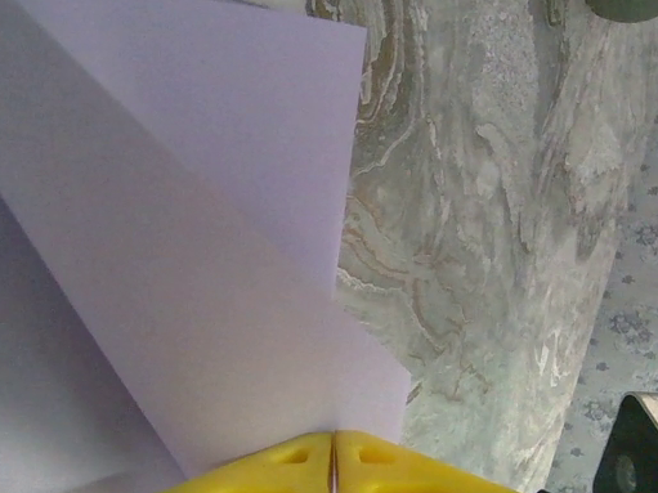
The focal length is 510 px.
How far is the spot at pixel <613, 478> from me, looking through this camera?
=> The z-distance from the camera to the spot at pixel <613, 478> is 13.5 cm.
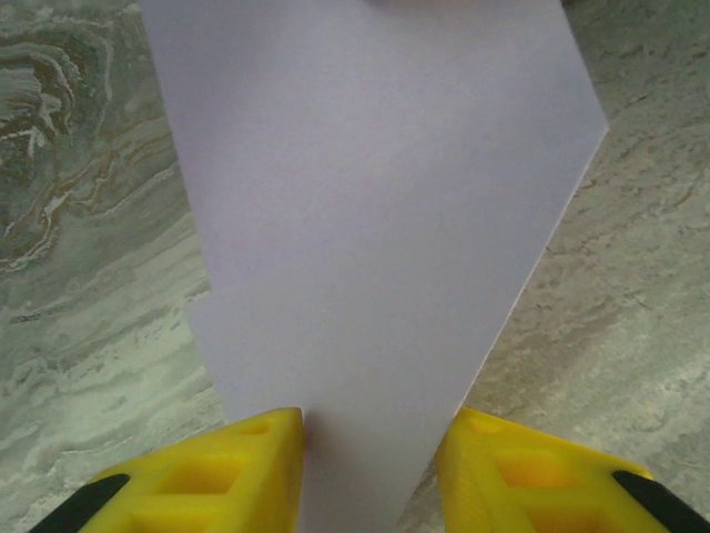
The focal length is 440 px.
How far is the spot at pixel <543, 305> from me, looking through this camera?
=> The z-distance from the camera to the spot at pixel <543, 305> is 10.7 cm.
